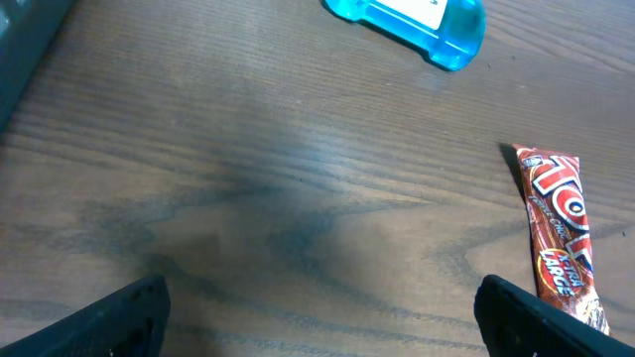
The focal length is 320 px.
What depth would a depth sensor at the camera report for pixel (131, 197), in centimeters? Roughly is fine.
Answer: Somewhere near 17 centimeters.
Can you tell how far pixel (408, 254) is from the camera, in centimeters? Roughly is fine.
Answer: Depth: 21 centimeters.
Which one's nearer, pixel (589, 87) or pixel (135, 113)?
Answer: Pixel (135, 113) is closer.
